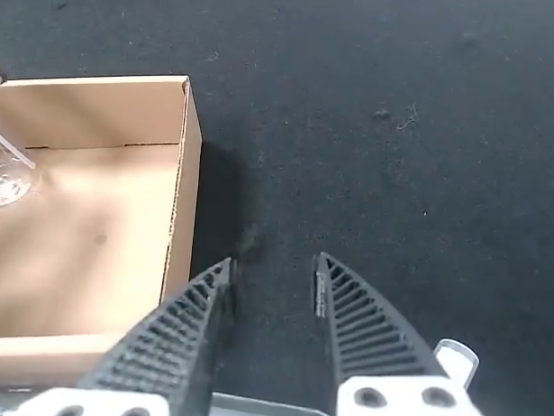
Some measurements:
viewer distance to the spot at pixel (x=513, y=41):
310 mm.
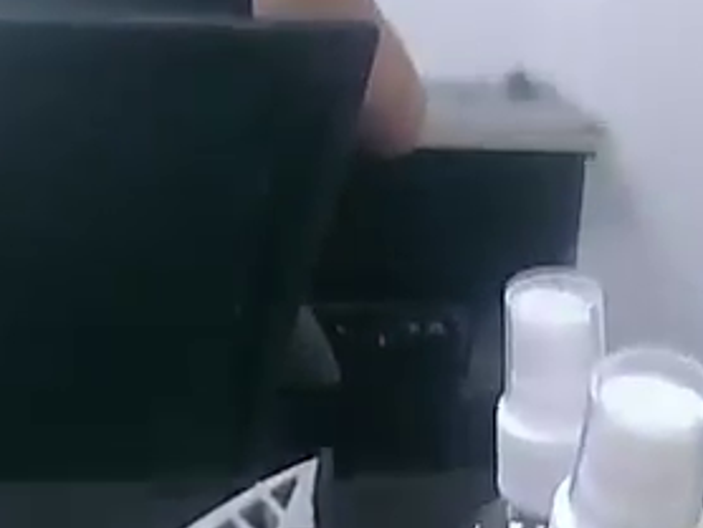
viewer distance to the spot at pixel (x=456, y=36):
1867 mm.
